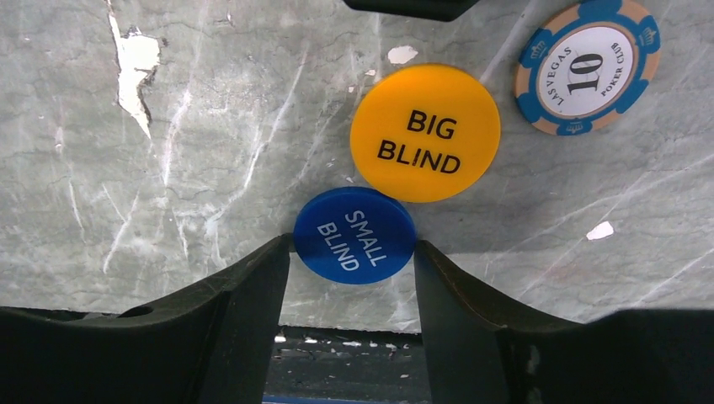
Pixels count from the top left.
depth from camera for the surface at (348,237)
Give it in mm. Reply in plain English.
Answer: From the lens, the surface at (348,237) is about 144 mm away.
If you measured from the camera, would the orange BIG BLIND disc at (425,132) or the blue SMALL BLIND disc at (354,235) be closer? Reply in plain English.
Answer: For the orange BIG BLIND disc at (425,132) versus the blue SMALL BLIND disc at (354,235), closer to the camera is the orange BIG BLIND disc.
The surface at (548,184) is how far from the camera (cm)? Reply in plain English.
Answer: The surface at (548,184) sits 13.3 cm from the camera.
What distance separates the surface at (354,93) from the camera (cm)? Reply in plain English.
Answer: The z-distance from the camera to the surface at (354,93) is 11.5 cm.
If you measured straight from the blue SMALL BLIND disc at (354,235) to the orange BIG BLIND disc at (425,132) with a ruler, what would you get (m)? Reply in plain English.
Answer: The direct distance between the blue SMALL BLIND disc at (354,235) and the orange BIG BLIND disc at (425,132) works out to 0.049 m.
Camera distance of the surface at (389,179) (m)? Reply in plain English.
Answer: From the lens, the surface at (389,179) is about 0.129 m away.
